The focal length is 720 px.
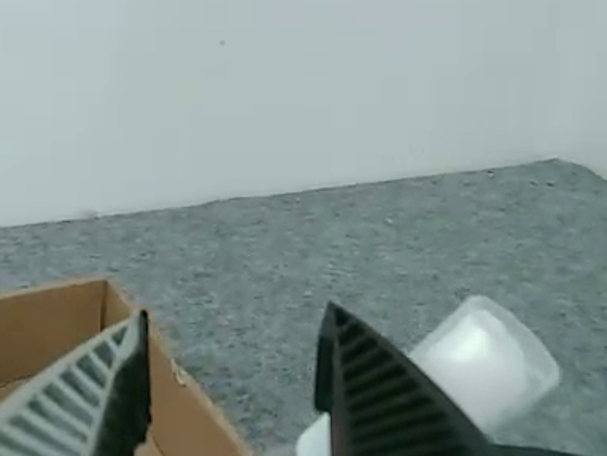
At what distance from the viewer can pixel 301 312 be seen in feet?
1.523

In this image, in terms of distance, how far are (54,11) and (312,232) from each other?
25.1 centimetres

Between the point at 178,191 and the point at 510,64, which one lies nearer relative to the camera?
the point at 178,191

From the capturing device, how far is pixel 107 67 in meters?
0.485

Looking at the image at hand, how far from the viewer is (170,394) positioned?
319 millimetres

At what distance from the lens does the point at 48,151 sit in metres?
0.491

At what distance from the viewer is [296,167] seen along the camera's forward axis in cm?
62.5

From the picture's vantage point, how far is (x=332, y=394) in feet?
0.365

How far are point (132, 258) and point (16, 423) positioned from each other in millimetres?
402

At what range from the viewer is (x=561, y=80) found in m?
0.770

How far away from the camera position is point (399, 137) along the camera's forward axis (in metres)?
0.677

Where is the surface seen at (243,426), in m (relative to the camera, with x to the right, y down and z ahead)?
(-0.030, 0.100, 0.362)

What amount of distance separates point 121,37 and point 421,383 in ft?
1.417

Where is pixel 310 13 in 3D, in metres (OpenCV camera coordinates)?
(0.006, -0.167, 0.558)

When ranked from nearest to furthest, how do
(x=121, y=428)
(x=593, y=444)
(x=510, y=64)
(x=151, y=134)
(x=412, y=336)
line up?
(x=121, y=428) → (x=593, y=444) → (x=412, y=336) → (x=151, y=134) → (x=510, y=64)

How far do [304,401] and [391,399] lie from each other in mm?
297

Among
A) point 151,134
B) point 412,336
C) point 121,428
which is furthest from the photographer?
point 151,134

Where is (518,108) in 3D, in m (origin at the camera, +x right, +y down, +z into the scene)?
(0.217, -0.121, 0.753)

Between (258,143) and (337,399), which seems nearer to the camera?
(337,399)

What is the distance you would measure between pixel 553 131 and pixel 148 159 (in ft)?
1.549

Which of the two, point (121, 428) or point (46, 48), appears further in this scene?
point (46, 48)

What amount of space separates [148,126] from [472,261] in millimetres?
269

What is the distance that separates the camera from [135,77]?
501mm
